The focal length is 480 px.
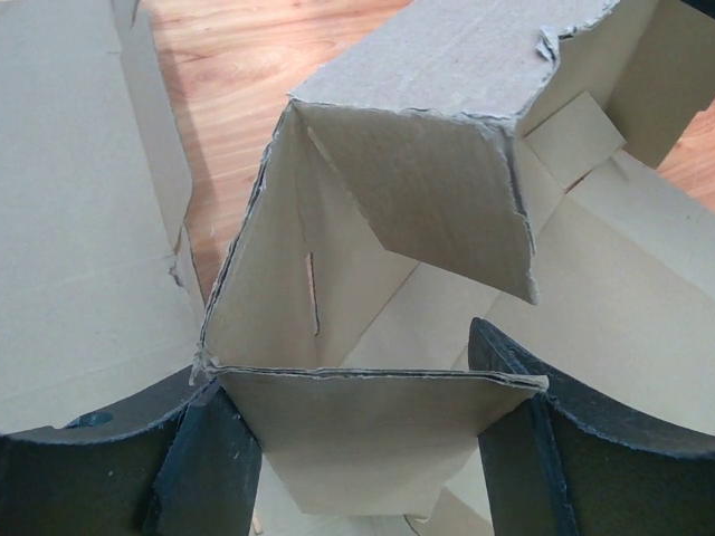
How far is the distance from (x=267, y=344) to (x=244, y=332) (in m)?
0.018

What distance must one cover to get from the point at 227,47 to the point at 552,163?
0.276 metres

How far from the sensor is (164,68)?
0.385m

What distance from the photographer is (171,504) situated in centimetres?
7.3

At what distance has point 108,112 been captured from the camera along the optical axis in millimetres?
363

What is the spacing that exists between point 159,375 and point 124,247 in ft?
0.295

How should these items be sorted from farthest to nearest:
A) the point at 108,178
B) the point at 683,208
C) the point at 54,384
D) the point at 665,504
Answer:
1. the point at 683,208
2. the point at 108,178
3. the point at 54,384
4. the point at 665,504

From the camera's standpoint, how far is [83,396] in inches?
11.21

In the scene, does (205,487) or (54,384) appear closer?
(205,487)

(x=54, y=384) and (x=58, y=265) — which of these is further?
(x=58, y=265)

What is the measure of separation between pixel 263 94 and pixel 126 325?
20.5 centimetres

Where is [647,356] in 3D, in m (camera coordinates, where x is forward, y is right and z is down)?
(0.332, 0.206, 0.063)

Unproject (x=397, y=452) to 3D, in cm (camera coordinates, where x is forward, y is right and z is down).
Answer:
(13.4, 1.1, 5.2)

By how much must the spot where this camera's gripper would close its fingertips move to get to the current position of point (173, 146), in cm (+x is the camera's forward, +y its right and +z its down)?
(16.1, -12.1, -9.6)

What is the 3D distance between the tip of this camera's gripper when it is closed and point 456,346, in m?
0.178

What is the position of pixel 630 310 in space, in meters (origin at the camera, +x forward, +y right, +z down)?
(0.346, 0.202, 0.032)

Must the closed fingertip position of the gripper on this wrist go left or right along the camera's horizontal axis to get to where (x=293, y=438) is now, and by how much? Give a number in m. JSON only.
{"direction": "left", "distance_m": 0.022}

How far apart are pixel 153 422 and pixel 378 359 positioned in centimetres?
23.5

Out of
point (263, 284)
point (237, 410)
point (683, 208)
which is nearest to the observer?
point (237, 410)

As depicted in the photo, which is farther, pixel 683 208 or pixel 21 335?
pixel 683 208

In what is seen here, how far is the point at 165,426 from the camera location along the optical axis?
0.073m

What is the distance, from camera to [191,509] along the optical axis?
8.2 cm

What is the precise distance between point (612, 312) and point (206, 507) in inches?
13.10

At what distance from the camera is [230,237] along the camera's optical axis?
33.8 centimetres

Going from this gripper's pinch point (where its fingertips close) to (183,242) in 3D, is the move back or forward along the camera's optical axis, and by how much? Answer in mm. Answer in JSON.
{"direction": "forward", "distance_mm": 179}

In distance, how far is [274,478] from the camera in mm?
280

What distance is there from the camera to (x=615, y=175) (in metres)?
0.377
